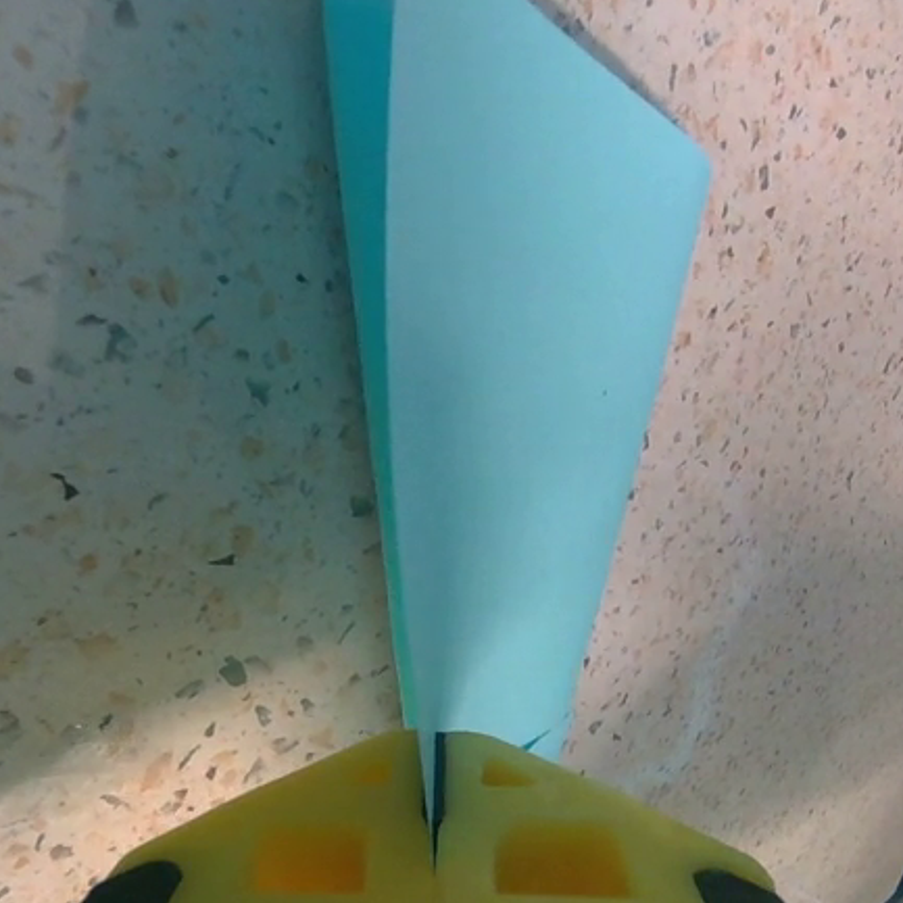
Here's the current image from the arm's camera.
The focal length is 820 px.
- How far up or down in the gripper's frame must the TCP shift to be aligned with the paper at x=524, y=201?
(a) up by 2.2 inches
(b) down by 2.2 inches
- (a)
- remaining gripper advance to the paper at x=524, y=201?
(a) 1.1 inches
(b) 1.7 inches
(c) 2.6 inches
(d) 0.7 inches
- (b)
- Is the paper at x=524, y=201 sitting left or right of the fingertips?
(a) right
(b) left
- (a)
